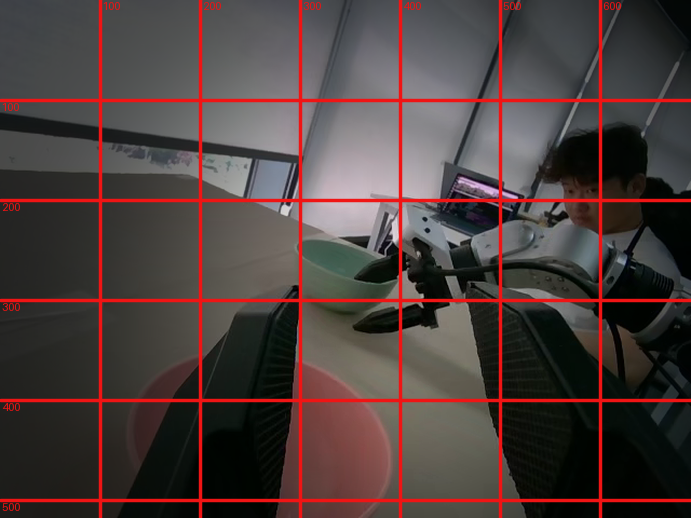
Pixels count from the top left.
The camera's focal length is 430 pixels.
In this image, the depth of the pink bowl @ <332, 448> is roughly 269 mm.
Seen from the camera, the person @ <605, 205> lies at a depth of 890 mm.
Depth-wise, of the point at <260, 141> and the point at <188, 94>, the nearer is the point at <188, 94>.
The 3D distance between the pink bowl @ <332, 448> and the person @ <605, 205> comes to 866 mm.
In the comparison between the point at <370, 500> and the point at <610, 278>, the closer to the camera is the point at <370, 500>.
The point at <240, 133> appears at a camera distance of 1203 mm.
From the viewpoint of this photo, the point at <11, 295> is 357 mm away.
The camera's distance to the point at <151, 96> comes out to 939 mm.
